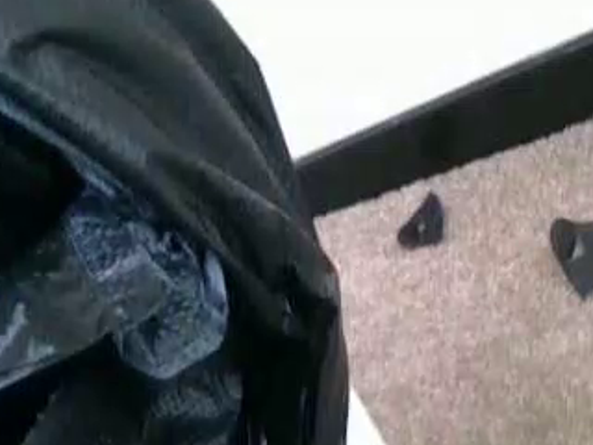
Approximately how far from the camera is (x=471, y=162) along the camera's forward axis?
50.8 cm

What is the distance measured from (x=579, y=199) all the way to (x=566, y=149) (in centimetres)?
4.6

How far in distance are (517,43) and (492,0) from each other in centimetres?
3.3

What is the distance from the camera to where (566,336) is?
35.9 centimetres

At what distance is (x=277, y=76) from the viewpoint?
53.9 cm

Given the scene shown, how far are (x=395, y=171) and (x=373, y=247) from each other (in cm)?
5.7

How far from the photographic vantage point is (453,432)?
0.368 metres

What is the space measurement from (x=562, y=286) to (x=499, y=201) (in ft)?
0.308

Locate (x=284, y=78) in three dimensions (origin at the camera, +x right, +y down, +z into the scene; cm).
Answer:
(-0.9, -9.2, 53.9)

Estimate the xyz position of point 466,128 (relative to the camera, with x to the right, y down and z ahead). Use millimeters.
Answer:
(141, -58, 497)

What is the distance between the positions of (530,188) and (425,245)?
3.50 inches

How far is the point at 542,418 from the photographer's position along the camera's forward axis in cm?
33.6

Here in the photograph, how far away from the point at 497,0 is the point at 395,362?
0.212m

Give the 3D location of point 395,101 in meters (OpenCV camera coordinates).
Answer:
(0.085, -0.076, 0.513)

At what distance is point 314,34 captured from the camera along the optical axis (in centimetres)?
50.5

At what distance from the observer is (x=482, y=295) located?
1.375ft

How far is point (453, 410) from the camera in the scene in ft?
1.241

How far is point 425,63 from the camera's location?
0.486 meters
